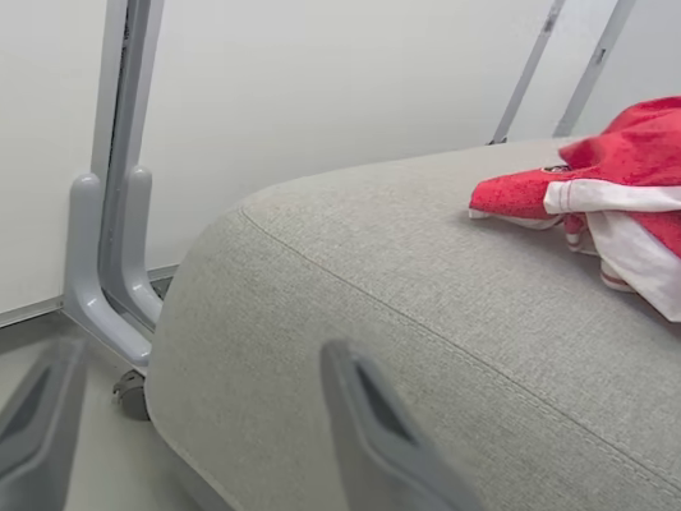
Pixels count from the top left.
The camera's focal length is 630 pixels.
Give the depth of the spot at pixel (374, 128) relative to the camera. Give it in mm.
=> 1179 mm.
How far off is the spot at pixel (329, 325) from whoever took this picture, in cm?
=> 42.6 cm.
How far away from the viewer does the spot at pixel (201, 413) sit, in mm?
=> 502 mm.
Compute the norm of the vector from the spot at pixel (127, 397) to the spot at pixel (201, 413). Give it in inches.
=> 9.9 in.
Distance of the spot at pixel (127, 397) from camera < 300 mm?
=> Nope.
